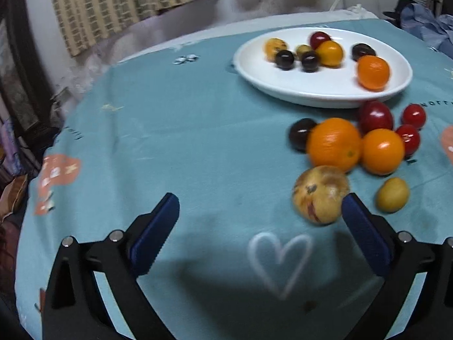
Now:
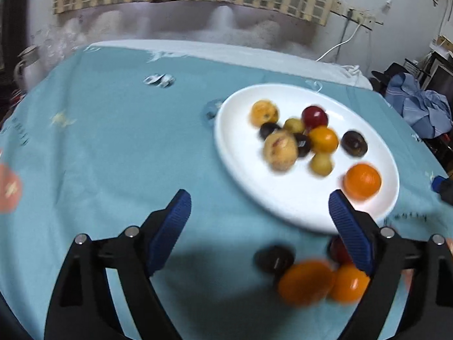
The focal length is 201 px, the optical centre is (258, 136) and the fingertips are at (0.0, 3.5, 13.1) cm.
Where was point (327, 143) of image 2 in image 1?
[334, 52]
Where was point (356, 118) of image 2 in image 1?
[361, 36]
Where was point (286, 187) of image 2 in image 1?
[303, 81]
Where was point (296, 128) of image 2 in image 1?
[304, 50]
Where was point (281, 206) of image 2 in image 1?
[302, 93]
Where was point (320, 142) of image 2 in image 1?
[326, 52]
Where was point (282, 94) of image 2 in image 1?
[288, 34]
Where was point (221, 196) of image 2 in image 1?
[251, 106]
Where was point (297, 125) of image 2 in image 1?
[304, 48]
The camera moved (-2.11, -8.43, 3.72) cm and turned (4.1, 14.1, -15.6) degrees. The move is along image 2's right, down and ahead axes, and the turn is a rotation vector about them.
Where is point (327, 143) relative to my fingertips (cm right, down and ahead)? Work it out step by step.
Match in image 1: (334, 52)
Lens distortion: too large to triangulate
Depth ≈ 24.2 cm
Right of the camera ≈ 8.7 cm
Down from the camera ≈ 0.9 cm
From the fingertips = (right, down, depth) - fingertips = (8.7, 0.9, 24.2) - (0.0, 3.5, 13.1) = (8.7, -2.6, 11.1) cm
Between the fingers? no
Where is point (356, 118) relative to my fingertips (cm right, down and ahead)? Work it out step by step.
Match in image 1: (361, 36)
Lens distortion: too large to triangulate
Depth ≈ 32.0 cm
Right of the camera ≈ 17.0 cm
Down from the camera ≈ -3.2 cm
From the fingertips = (right, down, depth) - fingertips = (17.0, -3.2, 32.0) - (0.0, 3.5, 13.1) = (17.0, -6.7, 18.9) cm
Between the fingers? no
